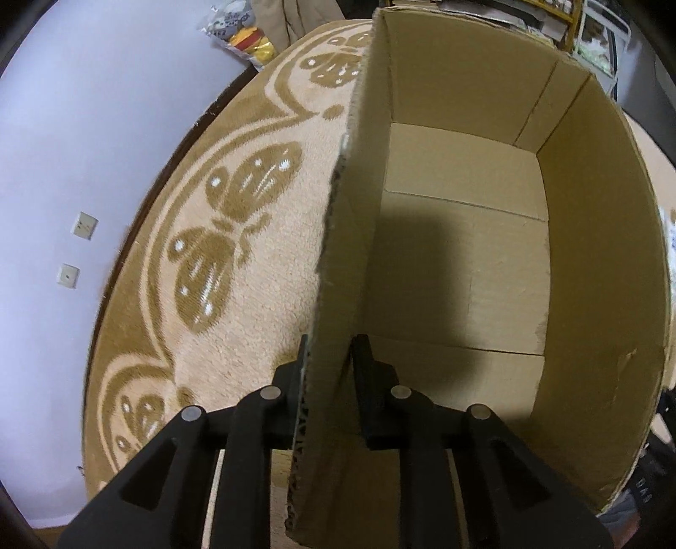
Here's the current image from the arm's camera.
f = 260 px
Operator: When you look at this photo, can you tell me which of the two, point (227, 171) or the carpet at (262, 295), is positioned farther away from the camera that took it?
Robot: Point (227, 171), it's more distant.
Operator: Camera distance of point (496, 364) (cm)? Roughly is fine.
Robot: 14 cm.
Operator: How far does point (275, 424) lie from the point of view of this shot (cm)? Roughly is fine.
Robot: I'd estimate 7 cm.
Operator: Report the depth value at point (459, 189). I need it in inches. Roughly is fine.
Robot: The camera is 7 in from point (459, 189).
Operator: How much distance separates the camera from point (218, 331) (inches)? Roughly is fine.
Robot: It's roughly 8 in from the lens.
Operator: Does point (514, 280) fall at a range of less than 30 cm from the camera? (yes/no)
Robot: yes
